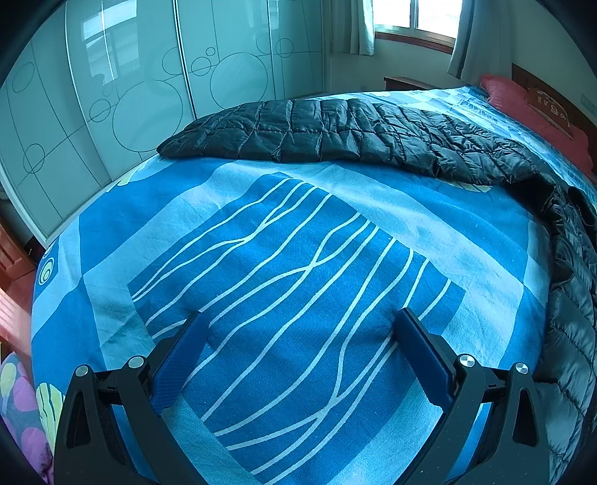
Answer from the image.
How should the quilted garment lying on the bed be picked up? Pinch a fold of the soft fabric gently and lift it slowly so that it does not snag.
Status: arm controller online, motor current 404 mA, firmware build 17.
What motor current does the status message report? 404 mA
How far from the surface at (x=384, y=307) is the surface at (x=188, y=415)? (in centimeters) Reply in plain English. Roughly 11.2 cm in a straight line.
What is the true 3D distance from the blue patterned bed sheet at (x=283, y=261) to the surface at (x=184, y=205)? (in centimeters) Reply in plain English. 9.7 cm or so.
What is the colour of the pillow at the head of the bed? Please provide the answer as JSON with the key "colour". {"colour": "red"}
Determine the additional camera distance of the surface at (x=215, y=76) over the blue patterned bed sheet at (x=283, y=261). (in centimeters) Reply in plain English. 110.2 cm.
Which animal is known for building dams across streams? The beaver is known for building dams across streams.
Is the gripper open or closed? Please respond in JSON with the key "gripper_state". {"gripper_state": "open"}
